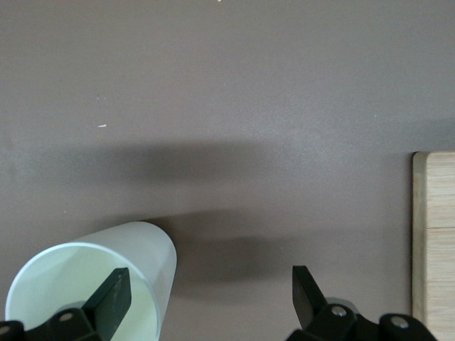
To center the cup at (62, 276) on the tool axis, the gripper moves 88 millimeters left and 2 millimeters down.
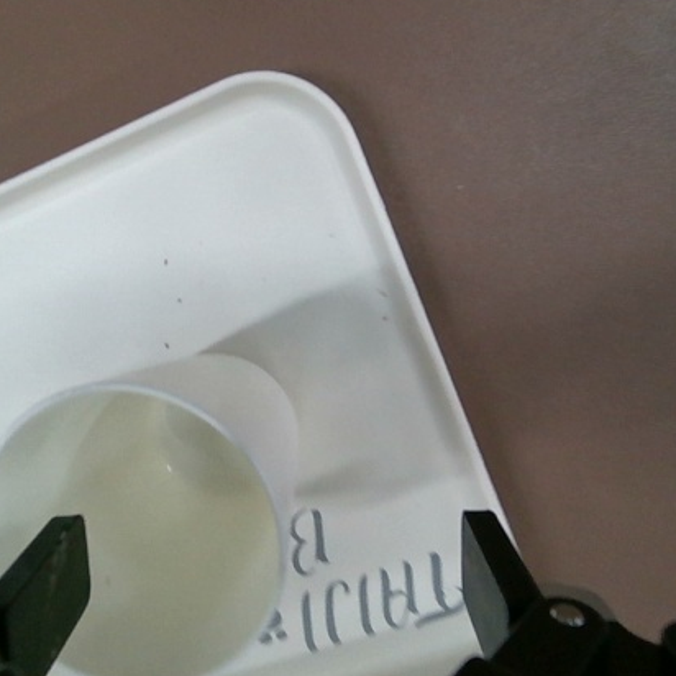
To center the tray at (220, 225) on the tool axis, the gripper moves 22 millimeters left and 76 millimeters up.
